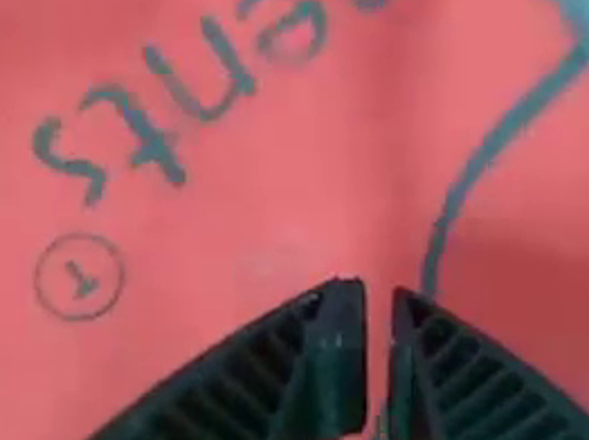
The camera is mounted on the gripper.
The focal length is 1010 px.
i need the depth for pixel [412, 176]
[A] 29 centimeters [B] 4 centimeters [C] 15 centimeters [D] 8 centimeters
=> C
distance from camera to pixel [216, 369]?
[A] 23 centimeters [B] 11 centimeters
=> B
How far is pixel [306, 30] from where the picture was taken?
[A] 4 centimeters [B] 8 centimeters [C] 3 centimeters [D] 14 centimeters
=> D
Give me the depth of pixel [333, 138].
[A] 24 centimeters [B] 15 centimeters
=> B
How far off is pixel [538, 236] from whoever took this picture?
[A] 59 centimeters [B] 15 centimeters [C] 24 centimeters [D] 37 centimeters
=> B
Less than 7.4 centimeters between the lens and pixel [479, 223]?
[A] No [B] Yes
=> A
